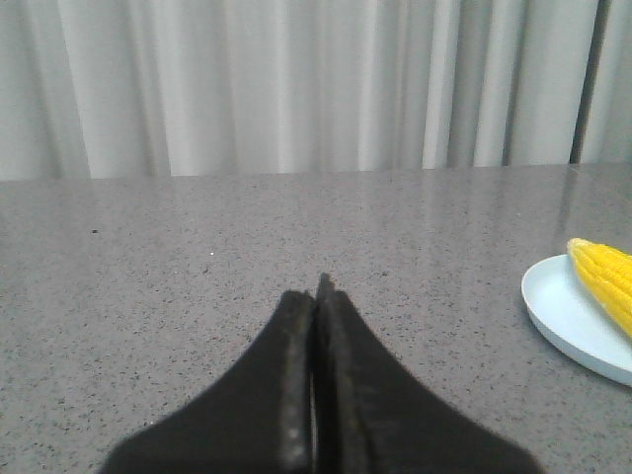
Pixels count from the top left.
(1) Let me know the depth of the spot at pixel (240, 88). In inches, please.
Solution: Close to 29.5 inches.
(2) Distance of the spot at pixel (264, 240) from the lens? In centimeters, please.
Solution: Somewhere near 55.9 centimeters.
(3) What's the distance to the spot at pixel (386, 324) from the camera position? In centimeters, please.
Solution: Roughly 40.5 centimeters.
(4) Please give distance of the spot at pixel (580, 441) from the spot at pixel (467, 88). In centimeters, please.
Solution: Roughly 58.5 centimeters.
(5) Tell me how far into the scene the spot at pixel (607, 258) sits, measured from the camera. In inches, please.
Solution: Close to 16.2 inches.
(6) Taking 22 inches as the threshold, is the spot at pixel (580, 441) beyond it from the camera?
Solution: No
